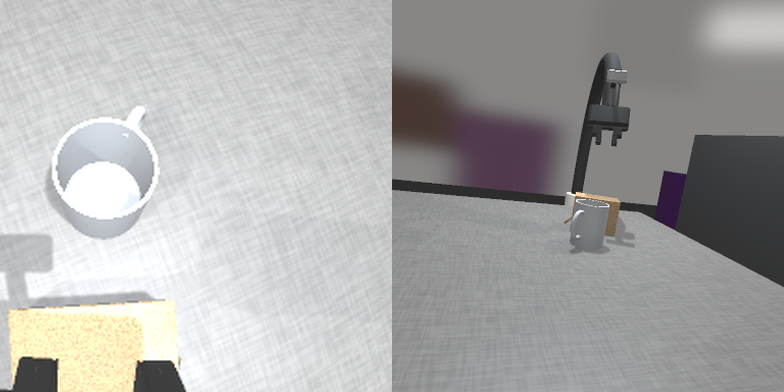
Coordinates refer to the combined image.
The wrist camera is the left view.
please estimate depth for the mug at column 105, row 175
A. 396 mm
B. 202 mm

A.

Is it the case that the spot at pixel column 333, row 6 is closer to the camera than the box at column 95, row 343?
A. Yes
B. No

B.

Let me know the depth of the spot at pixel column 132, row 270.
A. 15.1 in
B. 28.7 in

A.

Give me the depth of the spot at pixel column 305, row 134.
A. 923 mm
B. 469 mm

B.

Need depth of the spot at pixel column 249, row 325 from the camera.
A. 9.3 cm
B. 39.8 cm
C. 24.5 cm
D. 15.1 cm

B.

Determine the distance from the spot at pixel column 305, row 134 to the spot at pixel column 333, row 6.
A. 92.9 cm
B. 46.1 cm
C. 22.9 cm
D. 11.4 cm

C.

